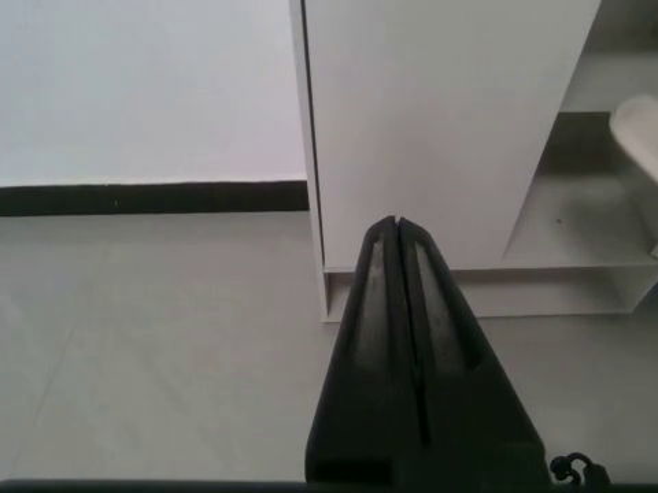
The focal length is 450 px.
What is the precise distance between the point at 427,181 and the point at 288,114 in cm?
27.2

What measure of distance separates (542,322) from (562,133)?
0.28m

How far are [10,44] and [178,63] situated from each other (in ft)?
0.65

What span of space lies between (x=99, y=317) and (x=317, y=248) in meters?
0.35

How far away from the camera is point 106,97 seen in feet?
2.00

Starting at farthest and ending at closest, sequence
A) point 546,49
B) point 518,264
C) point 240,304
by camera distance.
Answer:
1. point 240,304
2. point 518,264
3. point 546,49

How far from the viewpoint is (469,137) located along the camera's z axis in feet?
1.28

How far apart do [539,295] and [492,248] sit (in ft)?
0.64

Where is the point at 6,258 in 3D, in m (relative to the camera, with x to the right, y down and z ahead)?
(-0.490, 0.018, 0.708)

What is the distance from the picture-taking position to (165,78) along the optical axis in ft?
1.94

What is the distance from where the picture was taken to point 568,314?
24.88 inches

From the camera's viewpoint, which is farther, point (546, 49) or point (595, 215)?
point (595, 215)

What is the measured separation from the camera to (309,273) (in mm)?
676

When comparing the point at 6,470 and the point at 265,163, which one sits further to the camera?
the point at 265,163

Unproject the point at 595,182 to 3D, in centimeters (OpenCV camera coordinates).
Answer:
(36.1, -8.7, 58.0)

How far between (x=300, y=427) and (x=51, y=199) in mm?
523

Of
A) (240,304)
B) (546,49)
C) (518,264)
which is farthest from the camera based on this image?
(240,304)

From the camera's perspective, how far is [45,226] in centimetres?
73.8

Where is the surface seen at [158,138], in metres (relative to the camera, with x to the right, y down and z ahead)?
(-0.242, -0.153, 0.653)

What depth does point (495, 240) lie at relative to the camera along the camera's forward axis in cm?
49.5

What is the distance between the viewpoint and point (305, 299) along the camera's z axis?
2.132 feet

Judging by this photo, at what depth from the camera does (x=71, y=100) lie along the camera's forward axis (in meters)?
0.61
